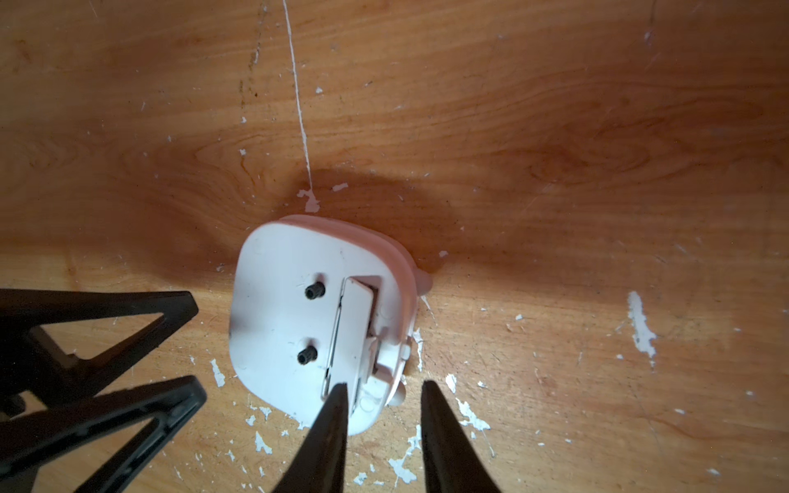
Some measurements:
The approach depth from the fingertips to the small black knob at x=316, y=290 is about 3.7 cm.
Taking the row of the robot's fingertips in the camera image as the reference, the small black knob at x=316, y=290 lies above it.
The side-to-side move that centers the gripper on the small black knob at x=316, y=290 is 3.2 cm left.
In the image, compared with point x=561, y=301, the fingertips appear lower.
